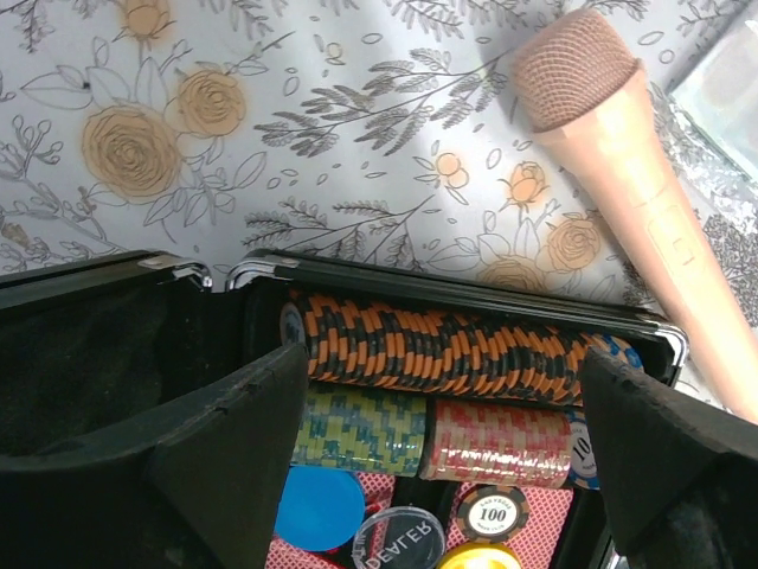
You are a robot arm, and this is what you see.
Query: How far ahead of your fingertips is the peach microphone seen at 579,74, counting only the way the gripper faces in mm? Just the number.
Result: 96
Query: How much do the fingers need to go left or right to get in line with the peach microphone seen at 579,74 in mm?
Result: 50 right
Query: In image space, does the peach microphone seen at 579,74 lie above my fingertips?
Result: yes
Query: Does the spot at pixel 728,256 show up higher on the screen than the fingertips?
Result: yes
